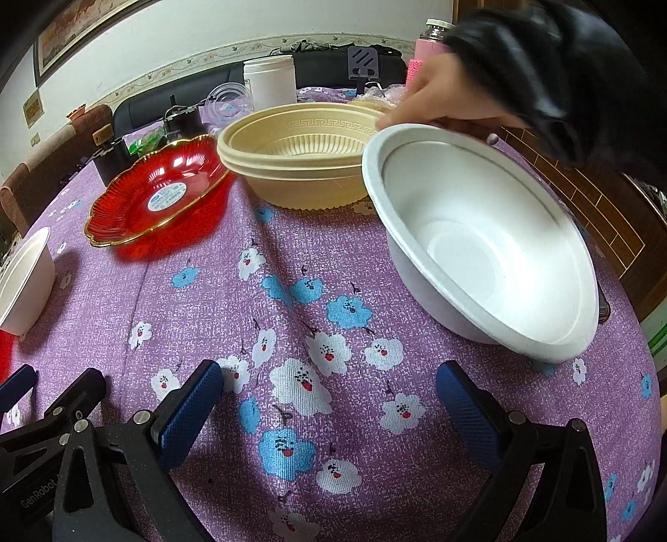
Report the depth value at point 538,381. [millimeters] 102 millimeters
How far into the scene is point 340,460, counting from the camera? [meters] 0.082 meters
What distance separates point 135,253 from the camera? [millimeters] 163 millimeters
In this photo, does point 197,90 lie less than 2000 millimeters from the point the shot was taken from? Yes
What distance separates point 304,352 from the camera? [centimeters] 10.2 centimeters
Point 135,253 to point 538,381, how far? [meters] 0.294 meters
